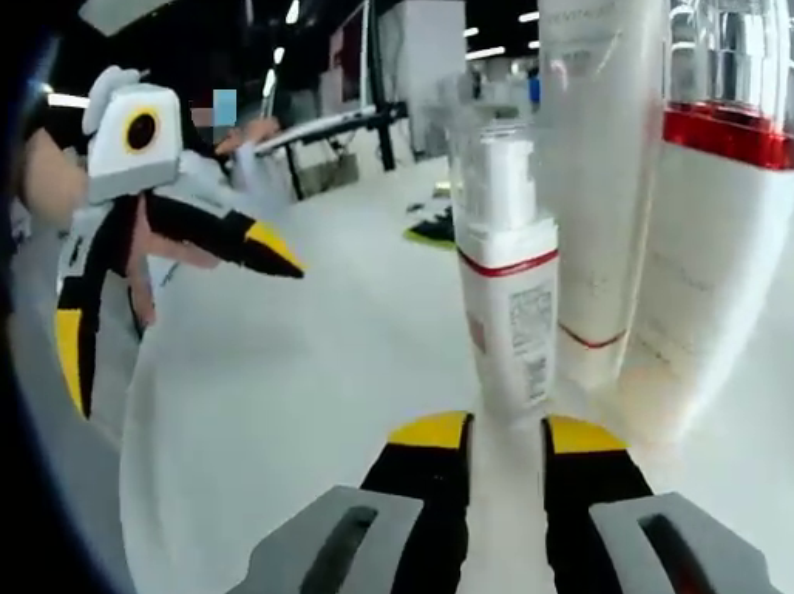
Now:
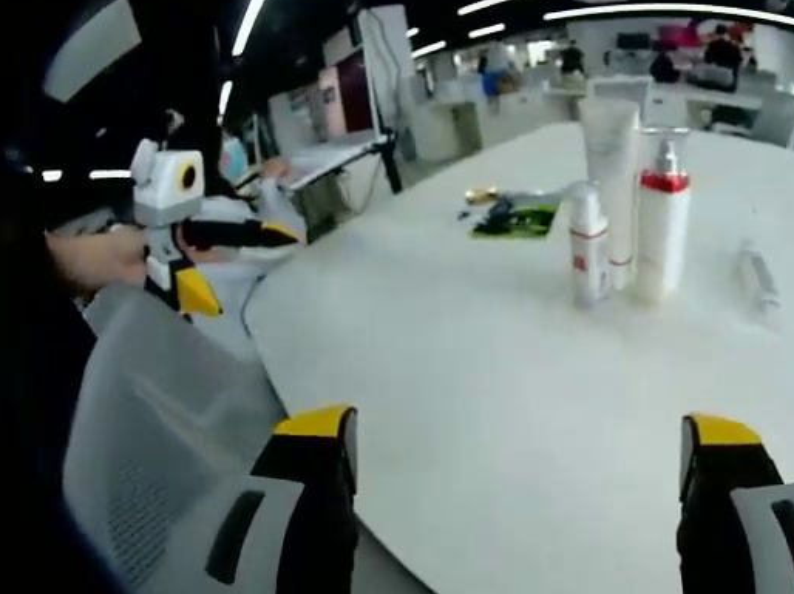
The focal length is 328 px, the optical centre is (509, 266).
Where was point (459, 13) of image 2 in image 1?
[520, 19]
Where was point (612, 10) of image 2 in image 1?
hidden
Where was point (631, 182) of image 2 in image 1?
[636, 134]
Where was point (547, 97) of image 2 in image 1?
hidden
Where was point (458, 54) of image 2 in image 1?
[516, 63]
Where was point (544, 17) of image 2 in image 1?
hidden
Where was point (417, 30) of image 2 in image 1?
[477, 30]
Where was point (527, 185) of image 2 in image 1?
hidden
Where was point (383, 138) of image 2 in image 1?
[371, 109]
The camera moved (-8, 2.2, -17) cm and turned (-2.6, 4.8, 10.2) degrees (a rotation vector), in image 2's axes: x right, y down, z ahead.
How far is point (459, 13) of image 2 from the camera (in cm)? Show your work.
Match in image 1: (520, 19)
Lens distortion: too large to triangulate
Depth ≈ 410.6 cm
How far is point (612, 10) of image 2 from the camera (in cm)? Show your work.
Match in image 1: hidden, so can't triangulate
Depth ≈ 354.9 cm
